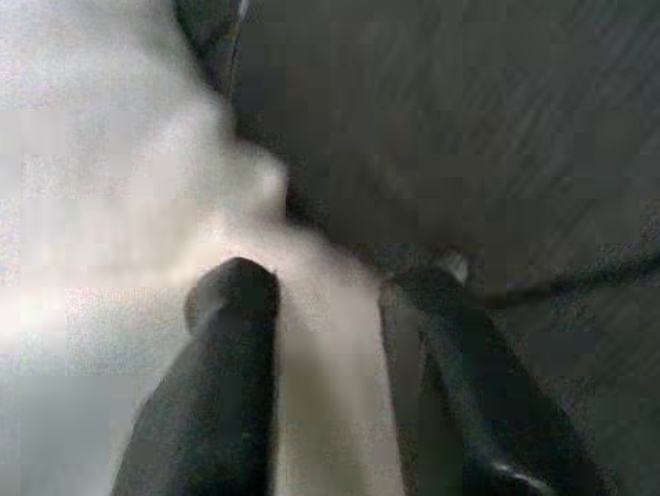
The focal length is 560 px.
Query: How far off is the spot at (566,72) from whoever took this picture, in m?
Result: around 0.154 metres
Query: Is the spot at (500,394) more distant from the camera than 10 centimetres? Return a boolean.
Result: false
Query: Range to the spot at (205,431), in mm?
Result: around 59 millimetres
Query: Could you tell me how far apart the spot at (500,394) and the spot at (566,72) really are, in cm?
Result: around 11.8 centimetres
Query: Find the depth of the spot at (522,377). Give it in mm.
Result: around 67 millimetres
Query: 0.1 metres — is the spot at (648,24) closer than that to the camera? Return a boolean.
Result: false
